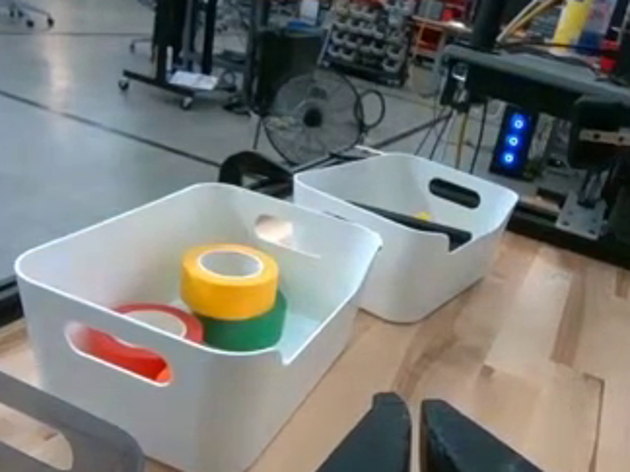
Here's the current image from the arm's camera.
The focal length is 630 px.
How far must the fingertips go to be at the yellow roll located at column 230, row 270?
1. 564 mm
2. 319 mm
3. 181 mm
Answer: 2
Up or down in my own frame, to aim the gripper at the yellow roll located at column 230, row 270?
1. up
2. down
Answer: 2
